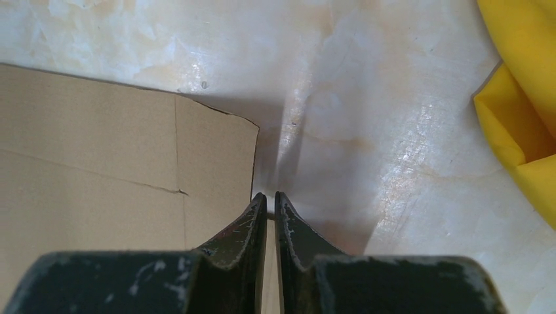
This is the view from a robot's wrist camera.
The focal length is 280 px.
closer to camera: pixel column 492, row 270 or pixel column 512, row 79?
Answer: pixel column 512, row 79
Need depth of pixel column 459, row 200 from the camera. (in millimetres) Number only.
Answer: 130
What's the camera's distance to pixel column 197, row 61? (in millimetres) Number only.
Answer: 139
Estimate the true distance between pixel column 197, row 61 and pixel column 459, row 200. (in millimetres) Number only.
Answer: 141
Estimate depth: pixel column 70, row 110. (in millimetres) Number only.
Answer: 169
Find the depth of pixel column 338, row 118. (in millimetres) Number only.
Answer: 131
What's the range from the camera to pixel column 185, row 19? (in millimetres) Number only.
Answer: 133
